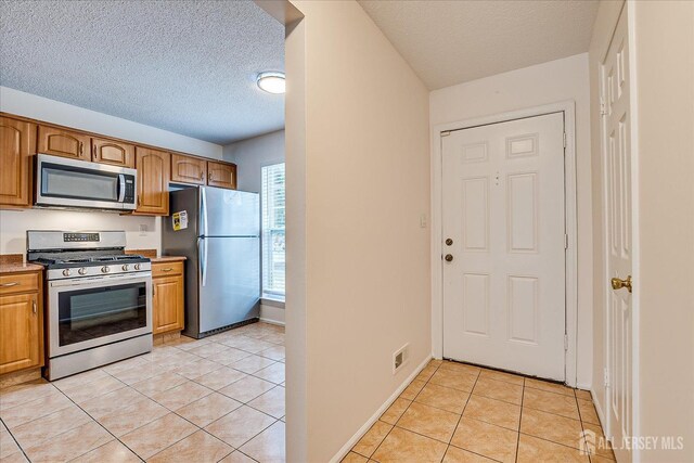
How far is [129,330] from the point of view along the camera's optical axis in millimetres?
3100

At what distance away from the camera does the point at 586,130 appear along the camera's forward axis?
236 centimetres

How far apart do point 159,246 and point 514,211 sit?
3.93 m

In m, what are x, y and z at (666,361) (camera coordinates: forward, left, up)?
(0.96, -0.94, -0.38)

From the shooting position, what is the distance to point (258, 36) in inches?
88.6

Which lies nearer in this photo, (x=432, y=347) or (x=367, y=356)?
(x=367, y=356)

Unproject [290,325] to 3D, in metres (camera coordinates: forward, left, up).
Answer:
(1.48, 0.26, -0.43)

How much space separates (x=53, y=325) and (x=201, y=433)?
1749mm

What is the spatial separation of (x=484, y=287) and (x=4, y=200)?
13.1 feet

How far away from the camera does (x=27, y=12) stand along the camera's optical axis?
1930mm

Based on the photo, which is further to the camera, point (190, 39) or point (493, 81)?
point (493, 81)

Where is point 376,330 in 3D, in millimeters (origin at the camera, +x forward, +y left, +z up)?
(2037, -186, -617)

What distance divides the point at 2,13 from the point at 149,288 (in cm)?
232

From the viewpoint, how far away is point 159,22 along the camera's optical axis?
2064 mm

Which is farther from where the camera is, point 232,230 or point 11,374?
point 232,230

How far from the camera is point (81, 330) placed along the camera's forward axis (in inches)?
110

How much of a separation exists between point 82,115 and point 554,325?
4.78 meters

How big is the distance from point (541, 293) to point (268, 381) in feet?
7.35

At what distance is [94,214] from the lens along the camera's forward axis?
346 cm

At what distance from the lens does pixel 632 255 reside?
4.07 feet

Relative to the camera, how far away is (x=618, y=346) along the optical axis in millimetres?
1531

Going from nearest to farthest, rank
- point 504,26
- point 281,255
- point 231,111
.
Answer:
1. point 504,26
2. point 231,111
3. point 281,255

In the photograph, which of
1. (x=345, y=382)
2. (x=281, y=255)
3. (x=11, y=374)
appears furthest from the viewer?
(x=281, y=255)
